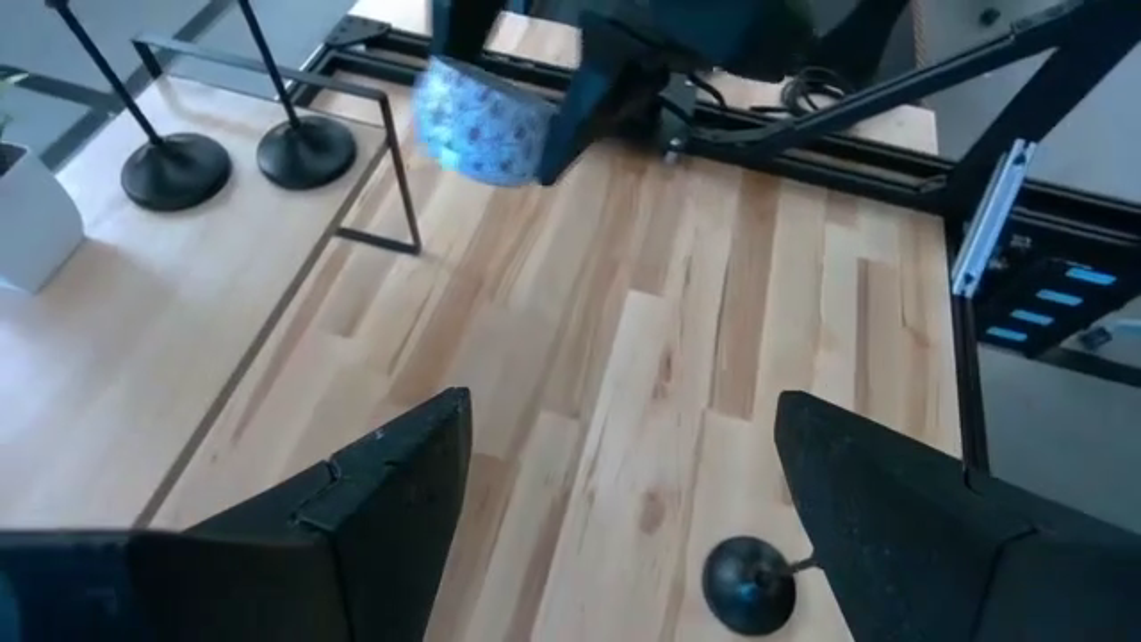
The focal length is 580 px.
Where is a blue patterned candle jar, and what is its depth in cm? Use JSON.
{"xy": [482, 118], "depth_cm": 22.0}
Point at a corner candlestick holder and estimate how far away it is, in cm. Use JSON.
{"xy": [175, 170], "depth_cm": 38.9}
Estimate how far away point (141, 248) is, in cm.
37.3
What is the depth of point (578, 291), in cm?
56.1
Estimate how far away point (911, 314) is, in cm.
57.5
